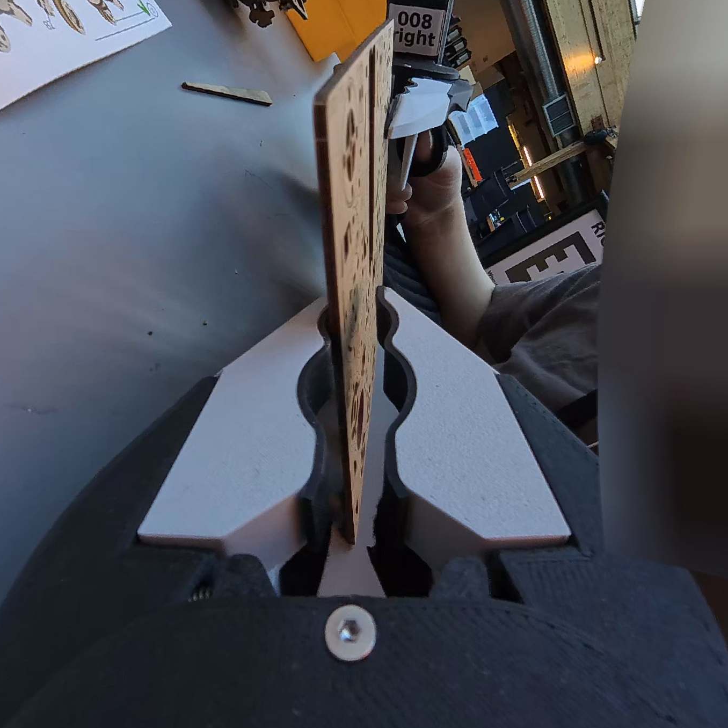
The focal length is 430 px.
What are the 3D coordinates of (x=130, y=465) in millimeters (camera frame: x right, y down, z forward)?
(-41, 17, 77)

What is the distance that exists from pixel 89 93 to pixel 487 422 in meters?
0.177

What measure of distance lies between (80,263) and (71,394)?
4.1 centimetres

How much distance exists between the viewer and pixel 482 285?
448 millimetres

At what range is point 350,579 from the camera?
192 millimetres

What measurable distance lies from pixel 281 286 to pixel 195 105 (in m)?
0.100

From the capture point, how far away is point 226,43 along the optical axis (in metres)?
0.264

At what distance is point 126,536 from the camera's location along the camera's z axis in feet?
0.219

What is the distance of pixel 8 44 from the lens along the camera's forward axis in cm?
12.1

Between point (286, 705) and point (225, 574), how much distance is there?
0.062ft

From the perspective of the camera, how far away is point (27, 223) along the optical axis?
115 millimetres

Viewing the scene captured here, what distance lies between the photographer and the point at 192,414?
3.42 inches

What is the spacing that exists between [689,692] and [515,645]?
20 mm

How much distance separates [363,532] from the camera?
212 millimetres

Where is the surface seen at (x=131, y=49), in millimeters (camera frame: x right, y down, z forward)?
(-101, -138, 178)

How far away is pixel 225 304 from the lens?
180 millimetres

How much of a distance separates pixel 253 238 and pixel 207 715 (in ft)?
0.657

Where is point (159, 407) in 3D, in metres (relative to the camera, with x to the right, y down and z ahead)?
(-0.063, 0.013, 0.135)
